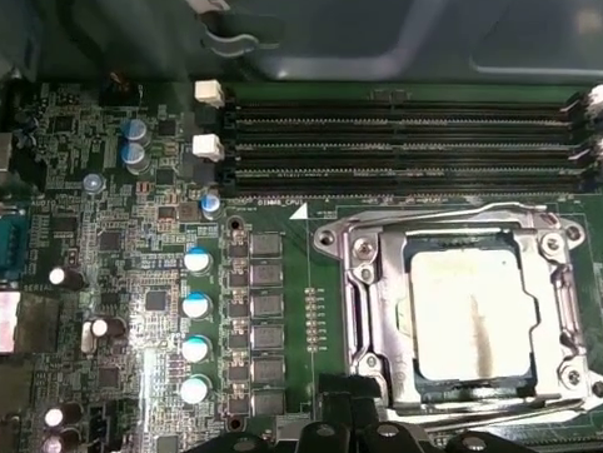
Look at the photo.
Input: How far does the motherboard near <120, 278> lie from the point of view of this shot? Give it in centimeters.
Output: About 17.4 cm.
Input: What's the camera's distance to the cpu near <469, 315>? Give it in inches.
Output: About 6.7 in.
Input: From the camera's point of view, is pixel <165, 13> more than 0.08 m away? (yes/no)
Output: Yes.
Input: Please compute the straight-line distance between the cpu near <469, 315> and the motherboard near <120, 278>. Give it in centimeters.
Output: About 12.1 cm.
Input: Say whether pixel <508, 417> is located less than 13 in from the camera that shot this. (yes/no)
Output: Yes.
